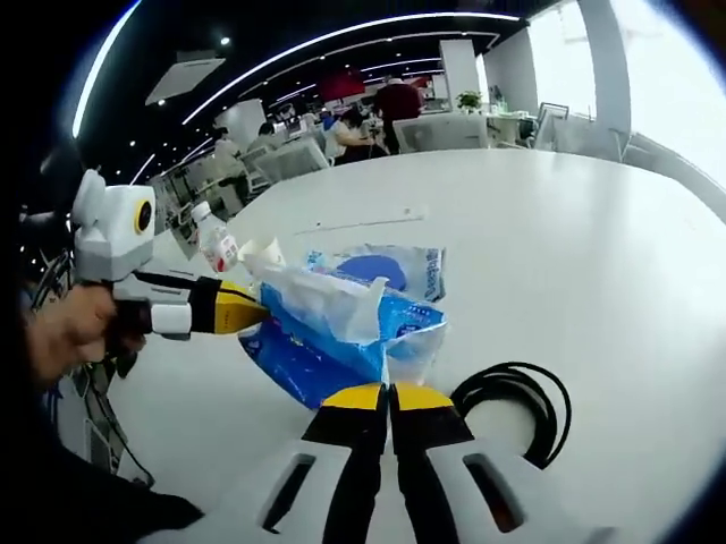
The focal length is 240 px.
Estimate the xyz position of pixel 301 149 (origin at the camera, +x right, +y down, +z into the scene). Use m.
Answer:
(-0.379, -0.599, 0.962)

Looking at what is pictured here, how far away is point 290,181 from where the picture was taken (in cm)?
103.4

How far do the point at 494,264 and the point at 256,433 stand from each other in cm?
38.1

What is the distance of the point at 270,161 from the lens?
1046mm

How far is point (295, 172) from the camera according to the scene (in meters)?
1.08

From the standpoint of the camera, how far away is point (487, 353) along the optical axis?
0.747 feet

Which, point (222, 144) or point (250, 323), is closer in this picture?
point (250, 323)

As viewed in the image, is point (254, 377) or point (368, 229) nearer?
point (254, 377)

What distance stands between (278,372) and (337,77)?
3.69 meters

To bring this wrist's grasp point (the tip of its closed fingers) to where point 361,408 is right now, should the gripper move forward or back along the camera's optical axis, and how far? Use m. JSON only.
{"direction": "back", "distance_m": 0.041}

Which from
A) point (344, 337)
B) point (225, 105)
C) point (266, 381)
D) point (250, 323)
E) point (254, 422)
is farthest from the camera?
point (225, 105)

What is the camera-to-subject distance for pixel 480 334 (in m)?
0.25

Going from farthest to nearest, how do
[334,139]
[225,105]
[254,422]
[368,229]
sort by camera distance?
[225,105] → [334,139] → [368,229] → [254,422]

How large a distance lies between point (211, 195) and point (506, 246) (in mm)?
4600

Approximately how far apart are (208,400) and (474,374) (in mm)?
339

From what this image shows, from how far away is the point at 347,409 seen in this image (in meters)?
0.09

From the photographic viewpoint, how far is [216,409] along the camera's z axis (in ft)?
0.73

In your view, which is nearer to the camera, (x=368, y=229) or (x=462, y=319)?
(x=462, y=319)

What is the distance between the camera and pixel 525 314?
0.25 m

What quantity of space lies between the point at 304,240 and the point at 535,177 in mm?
664

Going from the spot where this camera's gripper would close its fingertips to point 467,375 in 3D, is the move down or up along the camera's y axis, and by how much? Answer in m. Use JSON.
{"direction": "down", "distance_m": 0.042}

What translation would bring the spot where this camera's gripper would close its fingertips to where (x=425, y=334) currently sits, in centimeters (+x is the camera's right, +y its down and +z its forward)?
(1.6, -1.9, 2.0)

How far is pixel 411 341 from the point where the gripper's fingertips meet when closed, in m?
0.03

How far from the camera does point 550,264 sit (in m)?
0.30

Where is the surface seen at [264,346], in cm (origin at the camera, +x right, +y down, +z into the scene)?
(-8.9, 5.2, 16.2)

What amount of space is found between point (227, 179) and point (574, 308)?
400.9cm

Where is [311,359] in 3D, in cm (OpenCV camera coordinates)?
(-4.7, 5.4, 14.7)
